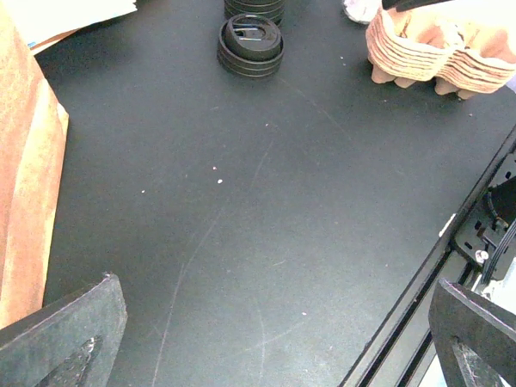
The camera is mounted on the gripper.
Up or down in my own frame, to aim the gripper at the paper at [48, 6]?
Up

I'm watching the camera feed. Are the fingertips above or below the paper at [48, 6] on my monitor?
Below

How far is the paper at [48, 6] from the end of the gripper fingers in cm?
About 44 cm

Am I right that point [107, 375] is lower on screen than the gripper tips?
Yes

